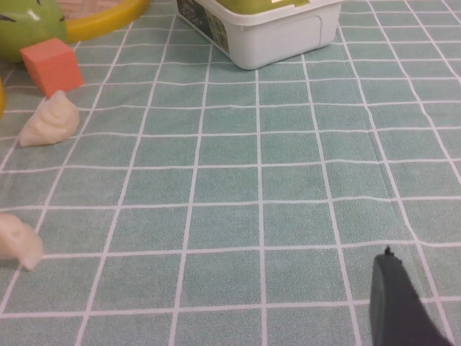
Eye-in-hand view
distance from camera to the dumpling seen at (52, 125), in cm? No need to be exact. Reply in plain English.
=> The depth at the dumpling seen at (52, 125) is 34cm.
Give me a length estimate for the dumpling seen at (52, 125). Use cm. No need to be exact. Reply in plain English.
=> The overall length of the dumpling seen at (52, 125) works out to 5cm.
